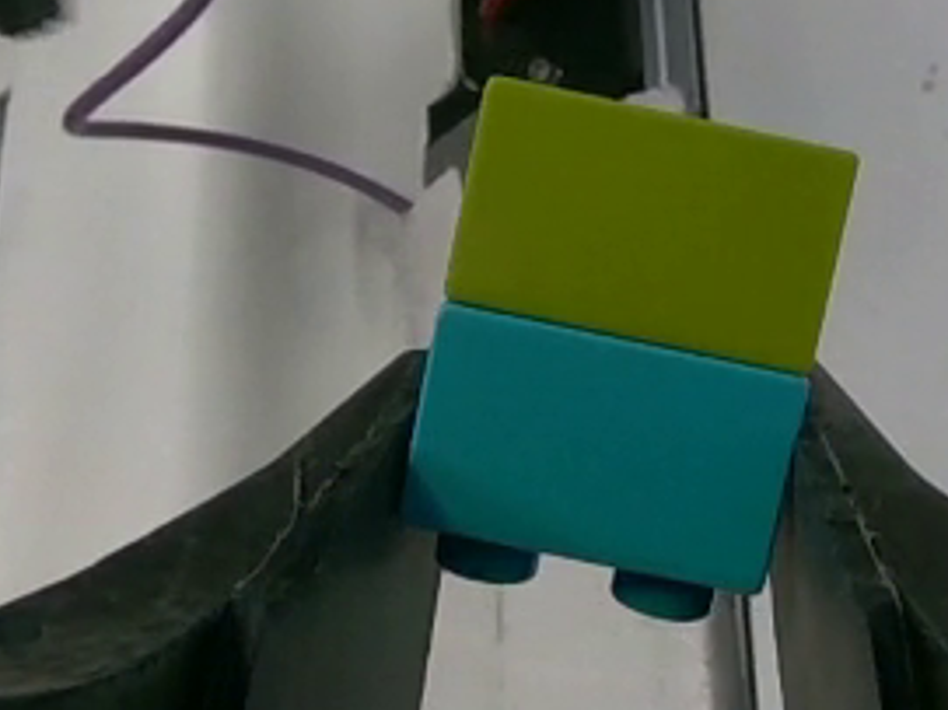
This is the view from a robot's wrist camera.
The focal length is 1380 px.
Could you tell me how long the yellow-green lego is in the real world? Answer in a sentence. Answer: The maximum extent of the yellow-green lego is roughly 30 mm.
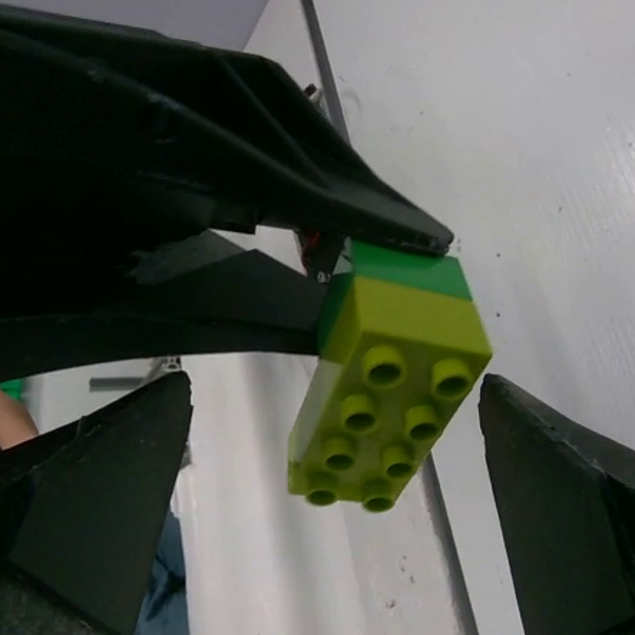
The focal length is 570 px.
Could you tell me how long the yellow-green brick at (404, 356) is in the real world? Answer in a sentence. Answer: The maximum extent of the yellow-green brick at (404, 356) is roughly 57 mm.
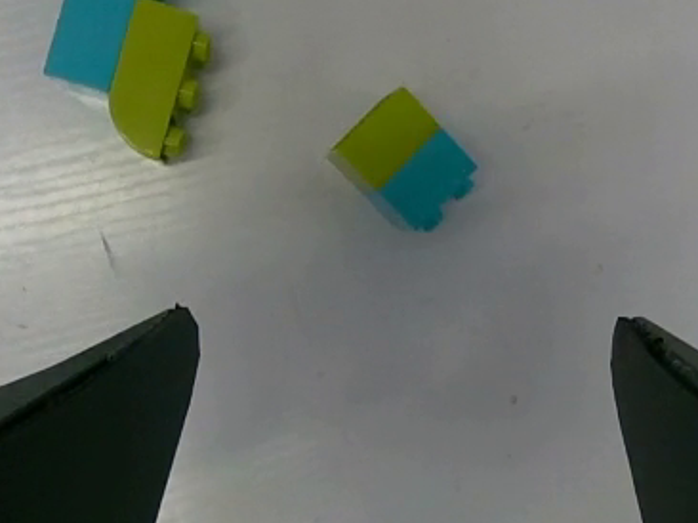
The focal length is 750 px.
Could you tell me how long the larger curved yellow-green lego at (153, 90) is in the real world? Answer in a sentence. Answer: The maximum extent of the larger curved yellow-green lego at (153, 90) is roughly 46 mm.
